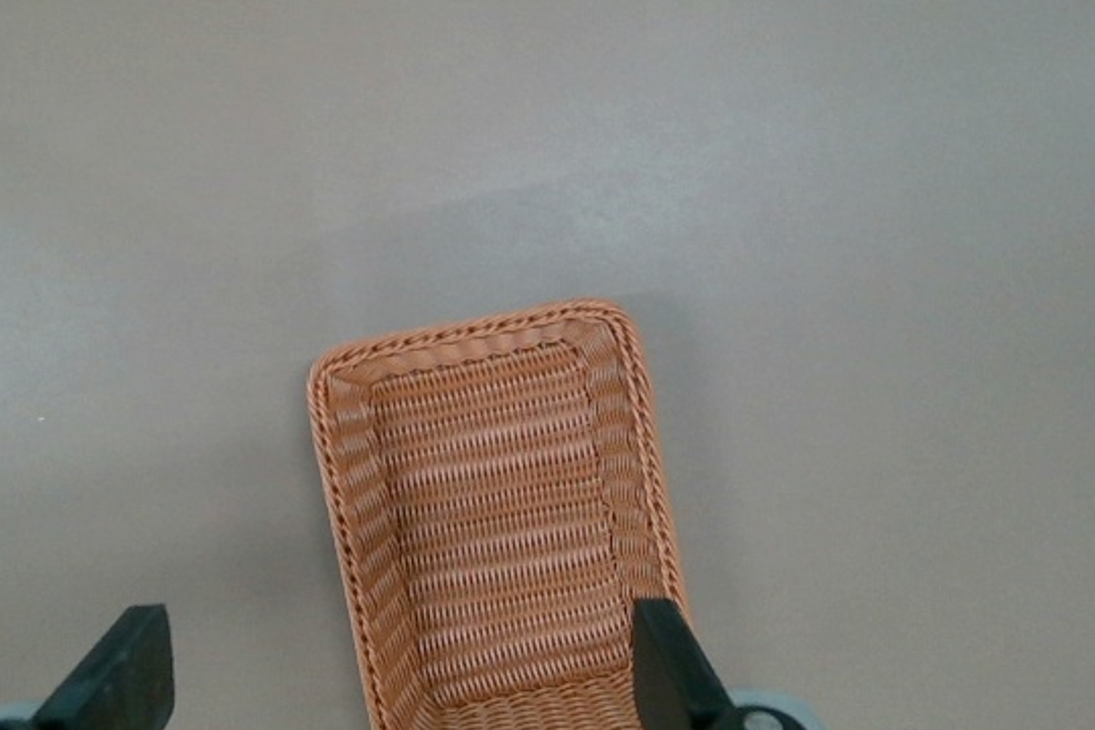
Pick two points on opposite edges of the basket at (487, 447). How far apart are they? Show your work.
True size ≈ 24.3 cm
Opposite edges: (344, 579), (670, 515)
Size in the image = √((670 − 344)² + (579 − 515)²) = 332 px
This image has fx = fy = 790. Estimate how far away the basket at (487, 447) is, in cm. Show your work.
Depth = focal length × true size ÷ size in the image = 790 × 24.3 ÷ 332 = 57.8 cm
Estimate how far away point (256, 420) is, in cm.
63.6
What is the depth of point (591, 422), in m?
0.620
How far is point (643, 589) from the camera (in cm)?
60.0
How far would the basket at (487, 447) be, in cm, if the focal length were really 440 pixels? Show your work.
Depth = focal length × true size ÷ size in the image = 440 × 24.3 ÷ 332 = 32.2 cm
